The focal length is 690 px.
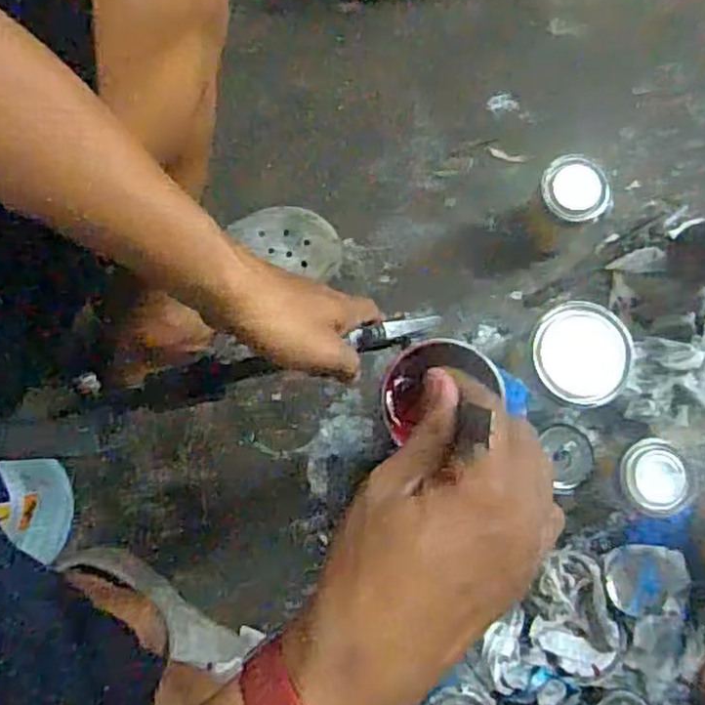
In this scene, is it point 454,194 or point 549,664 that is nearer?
point 549,664

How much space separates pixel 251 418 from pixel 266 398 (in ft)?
0.09

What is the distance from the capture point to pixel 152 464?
79.8cm

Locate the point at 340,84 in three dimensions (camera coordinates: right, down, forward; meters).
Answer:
(-0.015, -0.337, 0.853)

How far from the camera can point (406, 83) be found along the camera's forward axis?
861 millimetres

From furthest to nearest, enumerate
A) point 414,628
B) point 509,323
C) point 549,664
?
point 509,323, point 549,664, point 414,628

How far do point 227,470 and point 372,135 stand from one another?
439 millimetres

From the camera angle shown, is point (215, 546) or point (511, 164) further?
point (511, 164)

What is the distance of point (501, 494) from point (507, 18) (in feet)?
2.60

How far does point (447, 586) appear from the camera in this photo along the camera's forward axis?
27.9cm

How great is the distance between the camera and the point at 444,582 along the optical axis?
0.28 metres

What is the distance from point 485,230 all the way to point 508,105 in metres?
0.18

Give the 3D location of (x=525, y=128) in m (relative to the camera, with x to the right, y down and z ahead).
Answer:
(0.224, -0.290, 0.865)

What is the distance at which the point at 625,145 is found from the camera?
0.86 meters

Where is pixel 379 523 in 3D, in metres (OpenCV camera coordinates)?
(0.012, 0.072, 0.298)

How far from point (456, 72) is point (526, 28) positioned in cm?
12.2

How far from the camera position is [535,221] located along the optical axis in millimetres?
836

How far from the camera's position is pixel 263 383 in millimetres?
803

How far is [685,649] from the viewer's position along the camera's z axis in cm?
75.1

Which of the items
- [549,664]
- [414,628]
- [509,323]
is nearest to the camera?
[414,628]

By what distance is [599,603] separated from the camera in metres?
0.71

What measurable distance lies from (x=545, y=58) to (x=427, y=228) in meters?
0.29
